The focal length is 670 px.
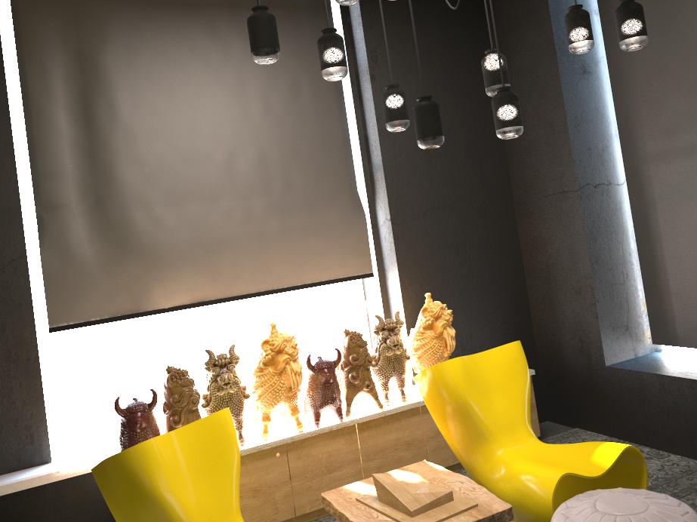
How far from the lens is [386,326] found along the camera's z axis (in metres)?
4.19

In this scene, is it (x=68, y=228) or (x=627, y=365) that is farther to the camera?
(x=627, y=365)

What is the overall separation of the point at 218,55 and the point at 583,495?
339 cm

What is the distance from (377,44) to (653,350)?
294cm

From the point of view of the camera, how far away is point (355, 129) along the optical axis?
4.90 meters

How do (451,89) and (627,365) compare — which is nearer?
(627,365)

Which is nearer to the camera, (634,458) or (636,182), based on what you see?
(634,458)

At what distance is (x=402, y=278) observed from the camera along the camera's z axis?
15.6ft

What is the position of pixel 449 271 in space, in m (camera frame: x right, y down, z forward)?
(0.74, 0.07, 4.92)

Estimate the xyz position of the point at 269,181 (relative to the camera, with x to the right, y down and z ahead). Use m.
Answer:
(-0.54, -0.55, 4.58)

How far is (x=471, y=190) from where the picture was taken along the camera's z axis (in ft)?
16.5

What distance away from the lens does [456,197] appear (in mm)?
4964

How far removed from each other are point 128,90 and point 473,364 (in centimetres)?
269

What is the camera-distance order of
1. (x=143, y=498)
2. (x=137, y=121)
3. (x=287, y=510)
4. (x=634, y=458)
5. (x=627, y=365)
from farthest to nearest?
(x=627, y=365), (x=137, y=121), (x=287, y=510), (x=634, y=458), (x=143, y=498)

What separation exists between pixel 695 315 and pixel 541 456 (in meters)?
1.71

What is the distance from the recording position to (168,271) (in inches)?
167

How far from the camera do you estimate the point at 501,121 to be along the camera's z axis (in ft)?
9.72

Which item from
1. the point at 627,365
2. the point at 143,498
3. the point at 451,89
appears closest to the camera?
the point at 143,498

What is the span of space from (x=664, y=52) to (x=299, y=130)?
2.48 metres

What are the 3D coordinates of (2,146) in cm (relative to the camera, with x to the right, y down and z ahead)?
(-203, -67, 387)

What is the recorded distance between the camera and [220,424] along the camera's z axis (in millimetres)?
3174

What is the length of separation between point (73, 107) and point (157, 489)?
96.0 inches

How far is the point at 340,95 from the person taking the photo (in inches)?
191
